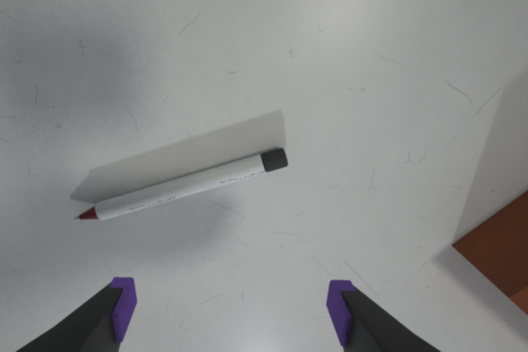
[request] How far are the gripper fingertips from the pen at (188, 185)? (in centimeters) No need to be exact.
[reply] About 8 cm.
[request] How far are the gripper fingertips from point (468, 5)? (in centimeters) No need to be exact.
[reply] About 17 cm.
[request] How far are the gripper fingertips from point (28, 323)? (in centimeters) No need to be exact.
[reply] About 21 cm.
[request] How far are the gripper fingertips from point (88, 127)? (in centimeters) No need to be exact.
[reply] About 12 cm.
